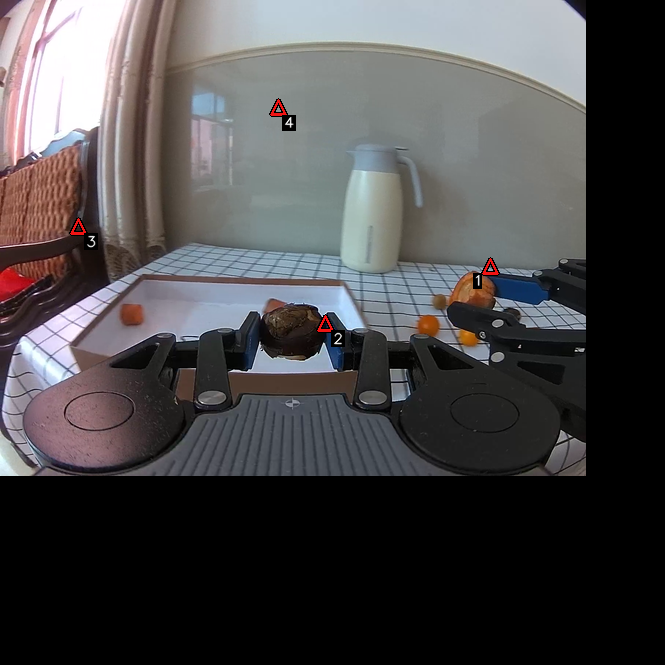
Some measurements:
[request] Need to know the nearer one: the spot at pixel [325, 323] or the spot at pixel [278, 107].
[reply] spot at pixel [325, 323]
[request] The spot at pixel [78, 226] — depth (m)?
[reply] 0.665
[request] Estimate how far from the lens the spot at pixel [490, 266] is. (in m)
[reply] 0.623
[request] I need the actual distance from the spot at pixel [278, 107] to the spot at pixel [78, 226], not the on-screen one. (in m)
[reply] 0.700
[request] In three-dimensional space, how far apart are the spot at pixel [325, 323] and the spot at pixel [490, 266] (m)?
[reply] 0.723
